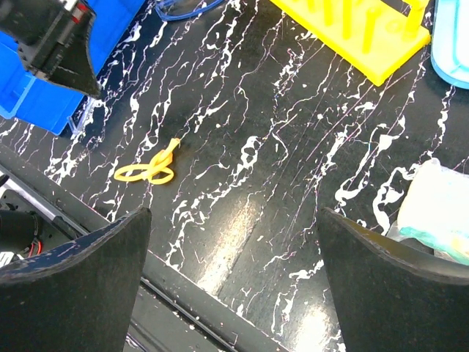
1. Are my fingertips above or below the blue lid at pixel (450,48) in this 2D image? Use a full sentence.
In the 2D image, the fingertips are below the blue lid at pixel (450,48).
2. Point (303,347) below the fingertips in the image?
Yes.
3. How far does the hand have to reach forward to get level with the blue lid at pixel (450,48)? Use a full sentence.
Along the tool axis, the blue lid at pixel (450,48) sits beyond the tool tip by 23 centimeters.
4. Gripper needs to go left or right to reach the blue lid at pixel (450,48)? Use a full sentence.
For alignment with the blue lid at pixel (450,48), the direction of travel is right.
